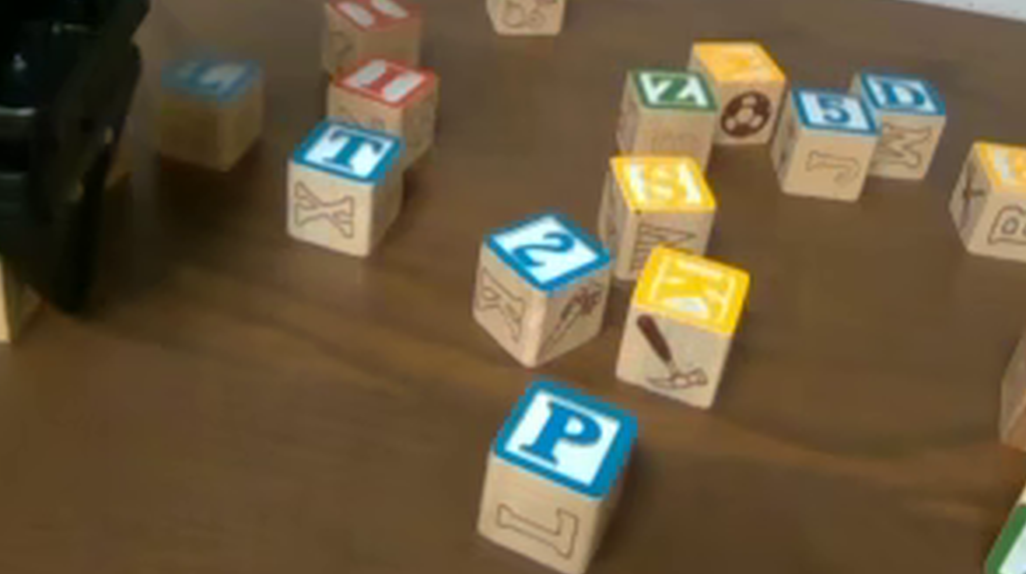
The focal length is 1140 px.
To fit around the cube at [572, 432], the fingers should spread 31 millimetres.
